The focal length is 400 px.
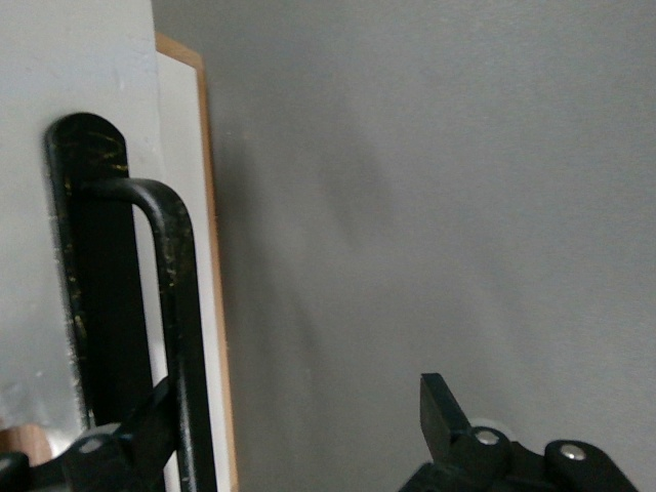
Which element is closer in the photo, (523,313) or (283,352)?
(523,313)

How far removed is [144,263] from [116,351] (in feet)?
0.108

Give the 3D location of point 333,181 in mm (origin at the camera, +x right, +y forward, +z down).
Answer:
(2, 269, -46)

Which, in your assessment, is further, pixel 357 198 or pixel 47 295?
pixel 357 198

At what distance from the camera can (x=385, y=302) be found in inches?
10.73

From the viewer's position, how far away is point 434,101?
0.243 meters

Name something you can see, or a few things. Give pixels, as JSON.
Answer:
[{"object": "black wire handle", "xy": [169, 308]}]

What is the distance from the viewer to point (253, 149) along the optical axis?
0.282 meters

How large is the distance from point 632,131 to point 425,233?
0.125 m

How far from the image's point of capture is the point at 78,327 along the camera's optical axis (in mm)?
133

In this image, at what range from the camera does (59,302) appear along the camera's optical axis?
129 mm

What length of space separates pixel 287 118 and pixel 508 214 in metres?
0.157

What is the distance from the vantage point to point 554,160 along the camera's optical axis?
0.754 feet

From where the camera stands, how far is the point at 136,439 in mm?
113

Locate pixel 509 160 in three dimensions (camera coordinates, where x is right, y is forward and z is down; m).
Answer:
(0.107, 0.237, -0.054)

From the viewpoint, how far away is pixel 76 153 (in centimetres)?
12.9

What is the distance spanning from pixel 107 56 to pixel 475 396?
0.897 feet

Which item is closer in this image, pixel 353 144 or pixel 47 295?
pixel 47 295
